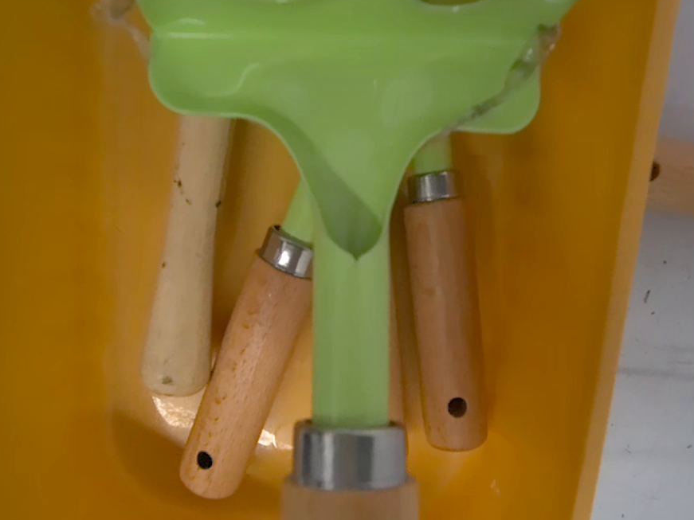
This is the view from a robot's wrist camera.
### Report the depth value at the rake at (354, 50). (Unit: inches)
The distance between the lens and the rake at (354, 50) is 3.7 in.

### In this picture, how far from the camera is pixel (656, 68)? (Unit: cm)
Pixel (656, 68) appears at a camera distance of 13.1 cm.

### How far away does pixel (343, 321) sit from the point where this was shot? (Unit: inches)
Seen from the camera, pixel (343, 321) lies at a depth of 3.4 in.

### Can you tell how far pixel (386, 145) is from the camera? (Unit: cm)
The z-distance from the camera to pixel (386, 145) is 9.3 cm.

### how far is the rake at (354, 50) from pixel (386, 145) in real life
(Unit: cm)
distance from pixel (386, 145) to the rake at (354, 50) is roughly 1.6 cm

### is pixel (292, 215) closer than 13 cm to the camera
No.

